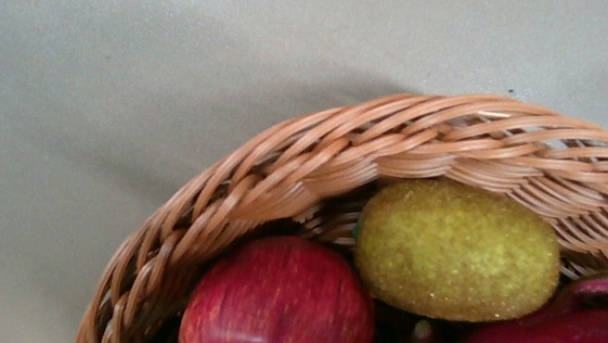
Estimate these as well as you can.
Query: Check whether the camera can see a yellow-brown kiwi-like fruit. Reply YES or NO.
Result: YES
